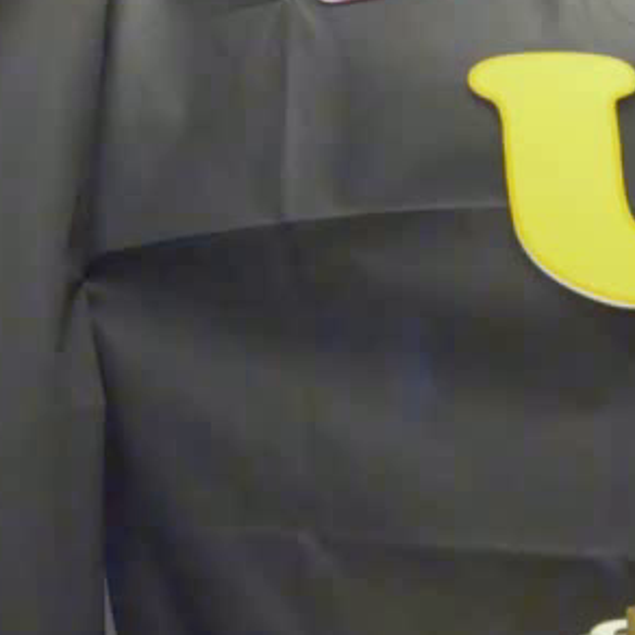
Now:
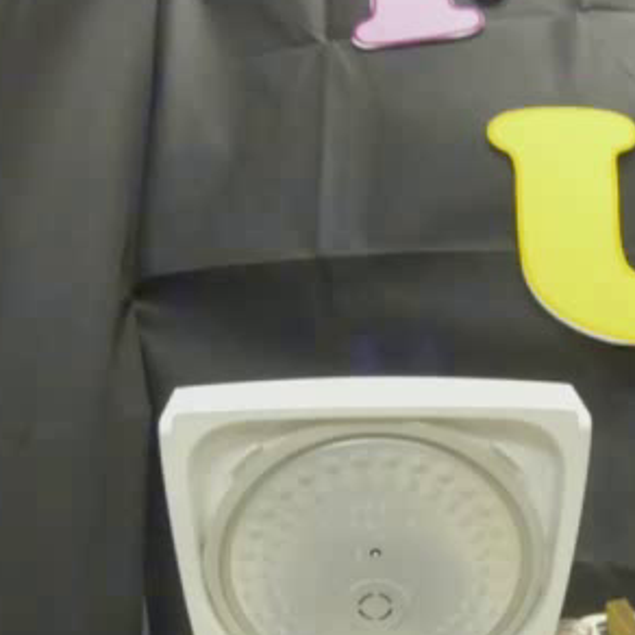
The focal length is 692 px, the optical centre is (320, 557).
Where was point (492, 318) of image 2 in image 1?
[481, 286]
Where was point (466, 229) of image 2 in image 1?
[449, 185]
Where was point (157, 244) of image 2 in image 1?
[108, 219]
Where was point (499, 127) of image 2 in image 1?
[482, 74]
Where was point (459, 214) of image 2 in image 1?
[441, 169]
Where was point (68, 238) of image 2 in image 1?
[13, 216]
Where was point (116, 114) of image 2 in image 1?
[66, 85]
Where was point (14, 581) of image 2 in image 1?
out of view
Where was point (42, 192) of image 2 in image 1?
out of view
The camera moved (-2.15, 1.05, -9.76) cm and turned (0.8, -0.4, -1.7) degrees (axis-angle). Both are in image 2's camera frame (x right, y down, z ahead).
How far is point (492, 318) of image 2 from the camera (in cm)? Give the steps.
In image 1: (481, 286)
Lens distortion: too large to triangulate
Depth ≈ 77.7 cm
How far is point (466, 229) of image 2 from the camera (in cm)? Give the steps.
In image 1: (449, 185)
Lens distortion: too large to triangulate
Depth ≈ 75.8 cm
